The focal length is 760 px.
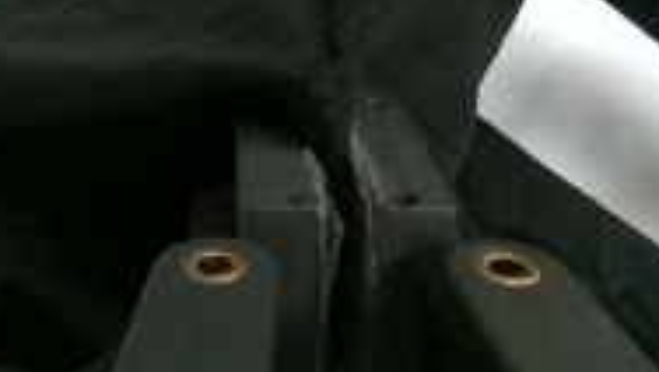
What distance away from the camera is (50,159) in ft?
0.484

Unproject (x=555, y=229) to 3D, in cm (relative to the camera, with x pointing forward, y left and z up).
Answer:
(25.9, -7.2, -1.3)

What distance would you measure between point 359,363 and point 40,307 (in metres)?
0.075

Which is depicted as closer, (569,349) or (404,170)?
(569,349)

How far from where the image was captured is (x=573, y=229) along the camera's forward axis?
10.31 inches

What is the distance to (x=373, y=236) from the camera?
8.4cm

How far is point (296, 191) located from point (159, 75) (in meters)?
0.037

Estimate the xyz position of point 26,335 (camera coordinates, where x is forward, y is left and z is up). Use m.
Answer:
(0.134, 0.054, -0.027)

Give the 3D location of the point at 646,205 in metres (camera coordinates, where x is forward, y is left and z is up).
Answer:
(0.307, -0.120, -0.006)

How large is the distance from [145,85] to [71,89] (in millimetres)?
12

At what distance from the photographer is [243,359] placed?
0.061 metres

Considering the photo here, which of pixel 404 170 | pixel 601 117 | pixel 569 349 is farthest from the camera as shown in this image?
pixel 601 117

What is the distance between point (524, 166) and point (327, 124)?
0.180 meters

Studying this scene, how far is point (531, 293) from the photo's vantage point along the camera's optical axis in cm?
7.2

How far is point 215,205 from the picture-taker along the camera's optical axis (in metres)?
0.097

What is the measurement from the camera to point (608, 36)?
1.292 ft

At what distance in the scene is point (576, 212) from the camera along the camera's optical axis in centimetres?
26.6

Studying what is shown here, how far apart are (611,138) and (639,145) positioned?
0.017m

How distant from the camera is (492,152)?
26.4 cm

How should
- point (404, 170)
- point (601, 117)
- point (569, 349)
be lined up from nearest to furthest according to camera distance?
point (569, 349)
point (404, 170)
point (601, 117)
